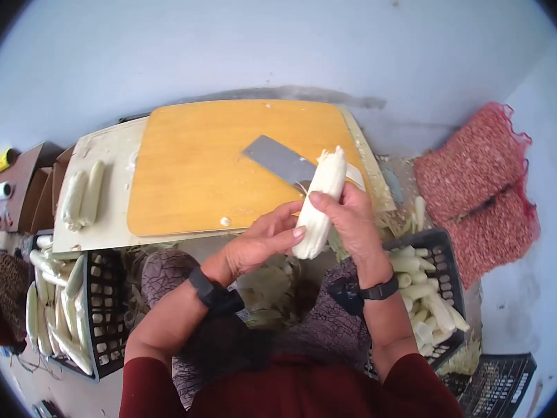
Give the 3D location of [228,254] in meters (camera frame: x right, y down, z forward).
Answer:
(-0.065, 0.059, 0.267)

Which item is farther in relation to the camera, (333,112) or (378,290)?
(333,112)

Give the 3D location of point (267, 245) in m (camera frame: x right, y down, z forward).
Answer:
(-0.014, 0.044, 0.259)

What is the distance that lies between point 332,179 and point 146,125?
533 mm

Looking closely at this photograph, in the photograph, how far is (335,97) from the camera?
2.063 feet

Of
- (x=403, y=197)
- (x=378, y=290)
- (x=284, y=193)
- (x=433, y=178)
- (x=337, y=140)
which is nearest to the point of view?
(x=378, y=290)

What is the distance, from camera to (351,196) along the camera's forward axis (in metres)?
0.288

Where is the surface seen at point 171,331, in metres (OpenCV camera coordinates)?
(-0.140, 0.158, 0.218)

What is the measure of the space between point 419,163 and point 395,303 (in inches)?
35.20

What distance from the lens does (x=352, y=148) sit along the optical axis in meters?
0.575

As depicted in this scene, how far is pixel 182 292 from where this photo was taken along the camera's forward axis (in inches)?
9.78

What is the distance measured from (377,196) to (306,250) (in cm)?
32.8

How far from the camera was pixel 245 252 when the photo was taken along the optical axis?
264mm

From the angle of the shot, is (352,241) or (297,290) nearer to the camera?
(352,241)

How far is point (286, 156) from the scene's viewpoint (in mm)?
508

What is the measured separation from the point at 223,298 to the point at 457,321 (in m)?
0.694

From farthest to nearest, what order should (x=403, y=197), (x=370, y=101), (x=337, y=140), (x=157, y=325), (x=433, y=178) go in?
(x=403, y=197) > (x=433, y=178) > (x=370, y=101) > (x=337, y=140) > (x=157, y=325)

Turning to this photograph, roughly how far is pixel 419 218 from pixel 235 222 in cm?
84.2

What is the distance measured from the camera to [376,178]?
0.555 metres

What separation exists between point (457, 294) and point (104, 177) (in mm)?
1122

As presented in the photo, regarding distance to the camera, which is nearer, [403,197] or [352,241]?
[352,241]

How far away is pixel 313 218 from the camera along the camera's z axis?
295mm

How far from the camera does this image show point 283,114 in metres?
0.572
